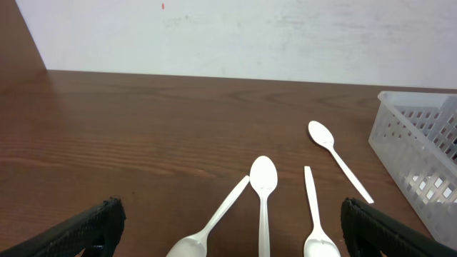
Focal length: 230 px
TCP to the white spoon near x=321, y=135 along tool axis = 279mm.
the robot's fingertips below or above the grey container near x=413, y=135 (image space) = Below.
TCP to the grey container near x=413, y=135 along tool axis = 175mm.
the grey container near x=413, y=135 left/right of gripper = Right.
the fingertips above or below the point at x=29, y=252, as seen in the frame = Above.
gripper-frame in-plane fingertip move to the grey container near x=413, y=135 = Right: 222mm, then down: 58mm.
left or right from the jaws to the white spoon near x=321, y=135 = Right.
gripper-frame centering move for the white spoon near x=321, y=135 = Right: 156mm, then down: 111mm.
